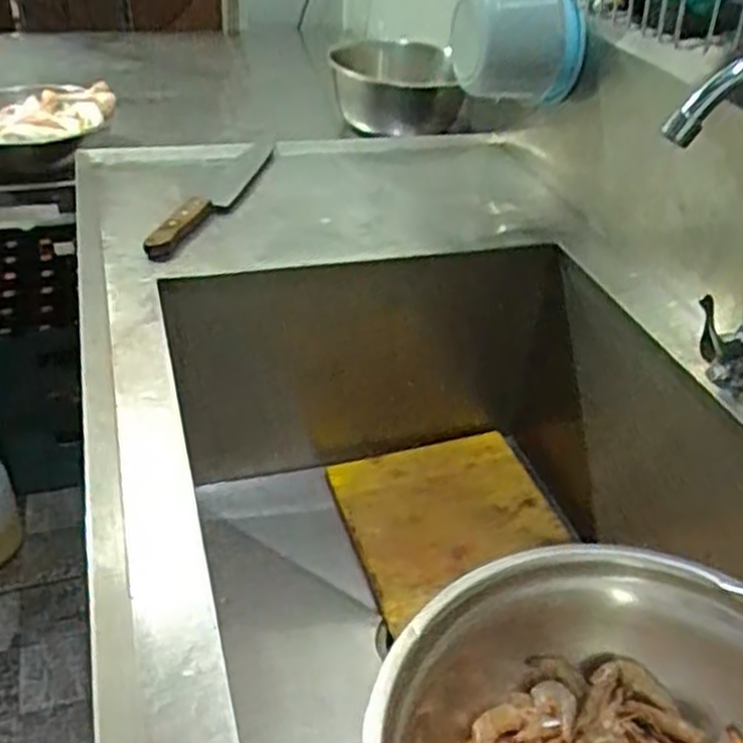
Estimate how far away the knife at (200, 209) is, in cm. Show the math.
Edge pixels: (146, 256), (274, 149)
Actual span parallel to the image plane ~ 19.6 cm
Span in pixels = sqrt((274 - 146)**2 + (256 - 149)**2) = 167 px
Focal length ~ 790 px
Depth = focal length * actual span / span in pixels = 790 * 19.6 / 167 = 92.7 cm
